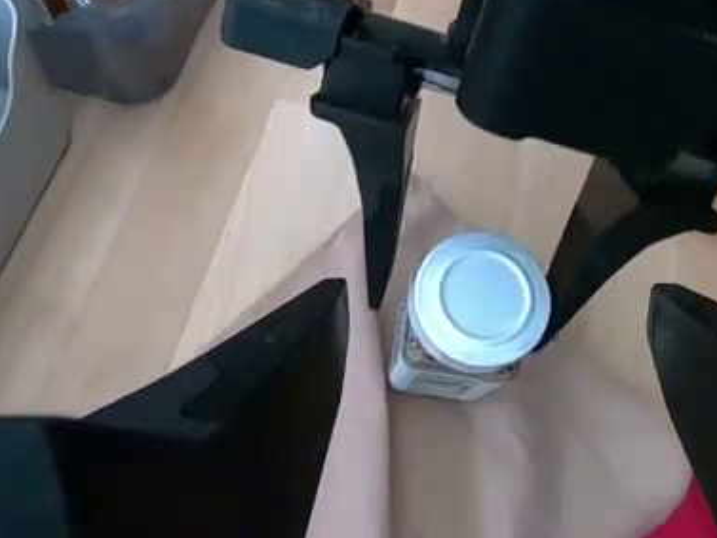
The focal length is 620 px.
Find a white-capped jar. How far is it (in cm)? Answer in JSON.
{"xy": [474, 308], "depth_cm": 19.6}
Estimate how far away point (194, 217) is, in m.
0.306
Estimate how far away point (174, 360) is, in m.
0.277
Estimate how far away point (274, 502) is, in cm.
7.3
